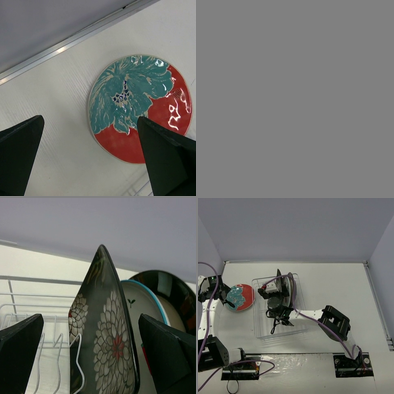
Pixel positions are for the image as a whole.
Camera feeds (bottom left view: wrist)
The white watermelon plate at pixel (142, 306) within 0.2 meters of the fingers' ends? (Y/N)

Y.

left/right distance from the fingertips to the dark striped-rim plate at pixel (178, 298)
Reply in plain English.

The lateral shift required before the jaws line up with the dark striped-rim plate at pixel (178, 298) is 0.10 meters right.

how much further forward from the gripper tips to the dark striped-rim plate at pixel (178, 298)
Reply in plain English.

The along-axis distance from the fingertips to the dark striped-rim plate at pixel (178, 298) works out to 0.04 meters.

